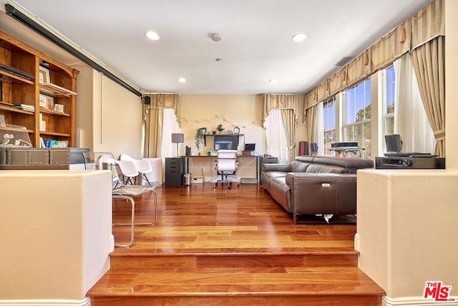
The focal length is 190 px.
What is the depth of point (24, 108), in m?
2.398
